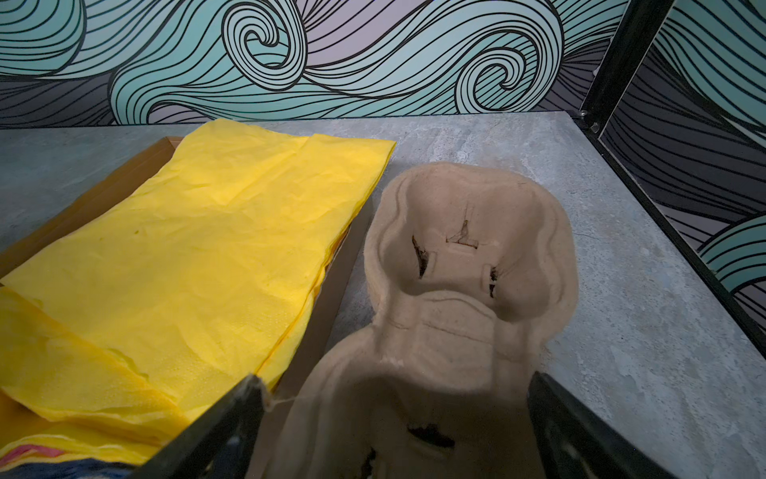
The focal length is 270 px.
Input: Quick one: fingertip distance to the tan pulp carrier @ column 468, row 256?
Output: 4.2 in
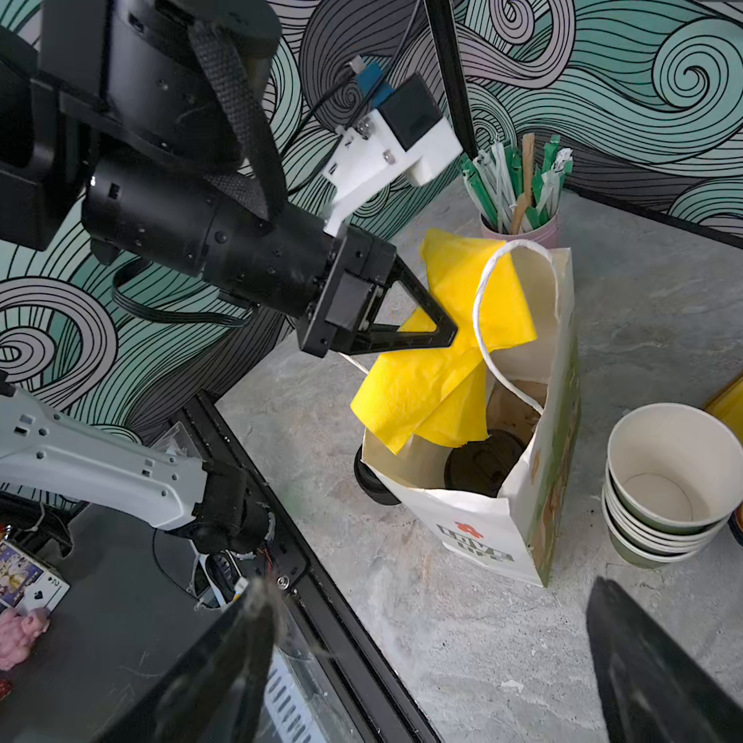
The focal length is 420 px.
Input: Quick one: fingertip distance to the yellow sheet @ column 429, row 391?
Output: 8.0 in
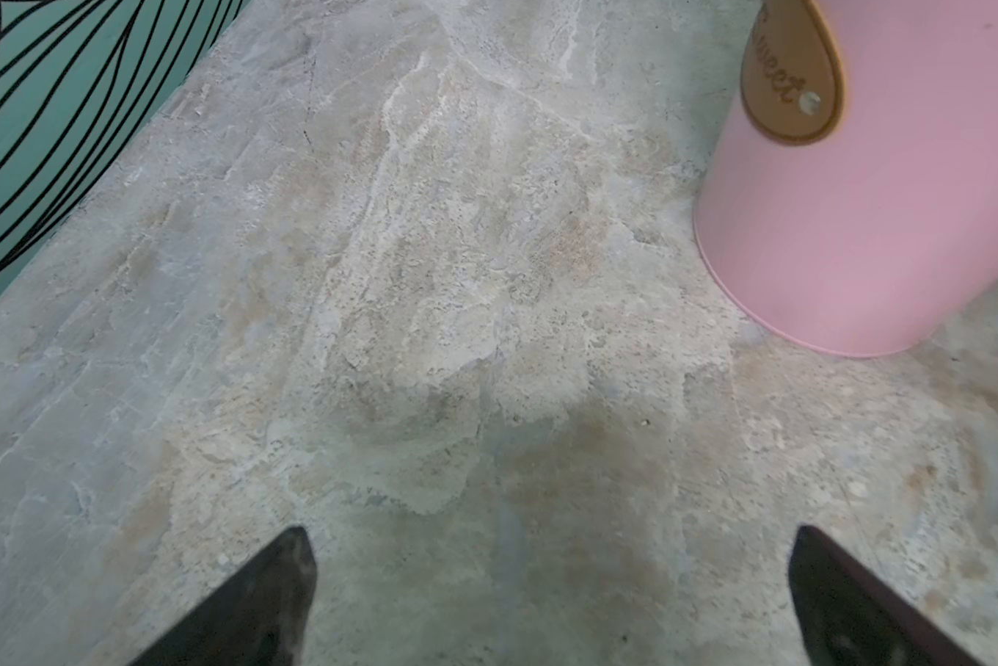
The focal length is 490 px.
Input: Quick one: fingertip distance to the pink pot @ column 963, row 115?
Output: 4.6 in
